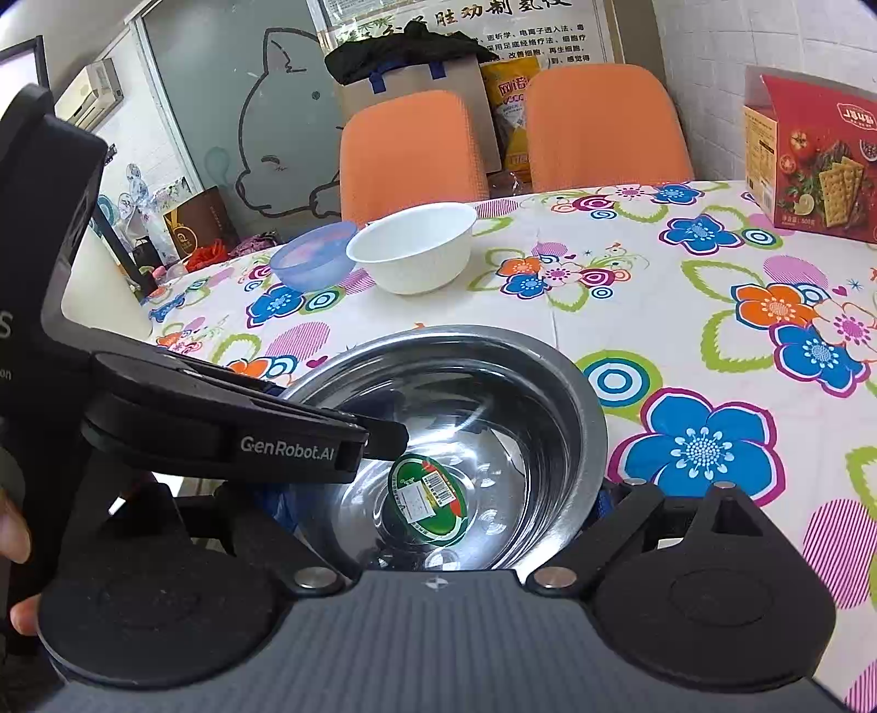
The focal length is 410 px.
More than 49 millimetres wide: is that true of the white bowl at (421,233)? yes
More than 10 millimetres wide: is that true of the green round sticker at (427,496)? yes
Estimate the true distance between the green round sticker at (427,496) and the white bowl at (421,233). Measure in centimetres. Around 29.6 centimetres, point to point.
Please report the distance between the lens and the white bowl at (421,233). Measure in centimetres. I'd say 38.6 centimetres.
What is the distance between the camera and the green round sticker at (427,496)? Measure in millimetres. The depth is 146 millimetres.
